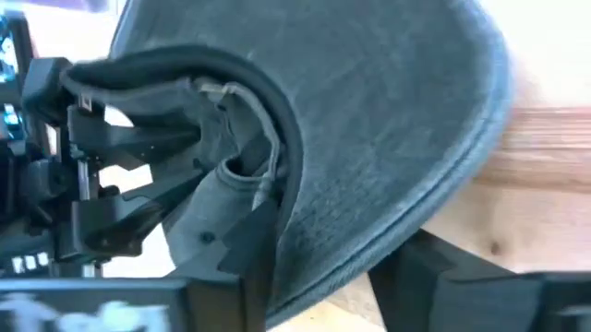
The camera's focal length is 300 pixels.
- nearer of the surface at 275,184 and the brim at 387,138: The brim at 387,138
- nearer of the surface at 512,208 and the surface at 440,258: The surface at 440,258
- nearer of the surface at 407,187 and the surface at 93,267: The surface at 407,187
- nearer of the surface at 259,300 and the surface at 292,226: The surface at 259,300
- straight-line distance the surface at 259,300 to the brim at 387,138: 2.4 inches
